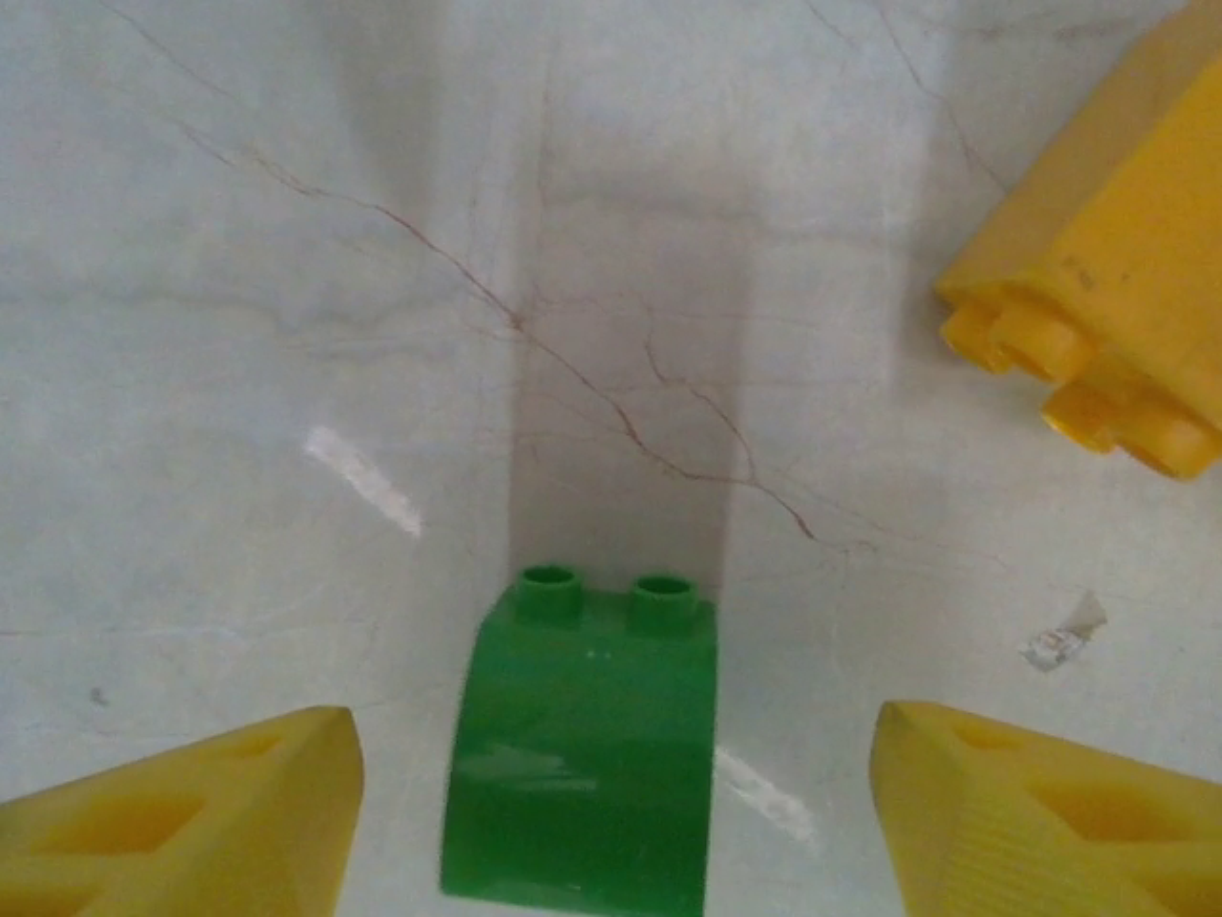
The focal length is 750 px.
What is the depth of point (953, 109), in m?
0.094
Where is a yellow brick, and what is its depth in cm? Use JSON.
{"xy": [1108, 287], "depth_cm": 6.7}
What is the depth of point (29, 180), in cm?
11.2
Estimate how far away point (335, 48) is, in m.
0.103
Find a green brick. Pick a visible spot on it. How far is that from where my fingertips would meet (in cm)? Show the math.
Where the fingertips would meet: pixel (614, 744), depth ≈ 9.3 cm
Green brick: pixel (583, 765), depth ≈ 8.8 cm
Ahead = object depth - fingertip depth = 8.8 - 9.3 = -0.5 cm
Right of the fingertips ≈ -0.4 cm
Down from the fingertips ≈ 0.1 cm
Distance = √(ahead² + right² + down²) = √((-0.5)² + (-0.4)² + 0.1²) = 0.6 cm
